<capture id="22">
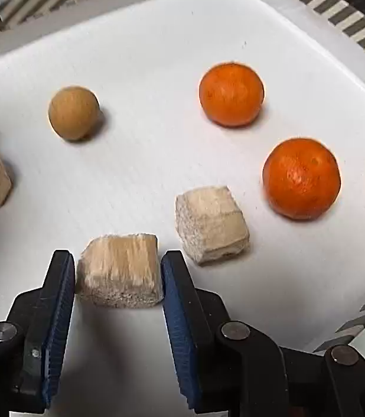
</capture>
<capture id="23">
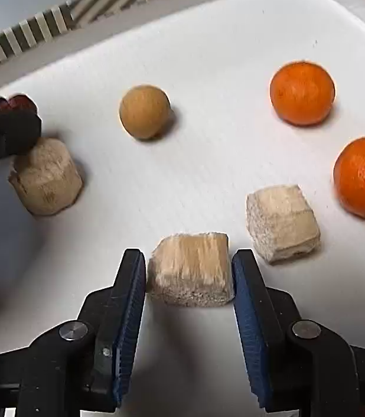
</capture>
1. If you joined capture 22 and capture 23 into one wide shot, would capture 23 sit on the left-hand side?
Yes
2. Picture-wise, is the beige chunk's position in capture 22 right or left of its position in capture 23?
Left
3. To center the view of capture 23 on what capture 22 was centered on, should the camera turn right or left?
Right
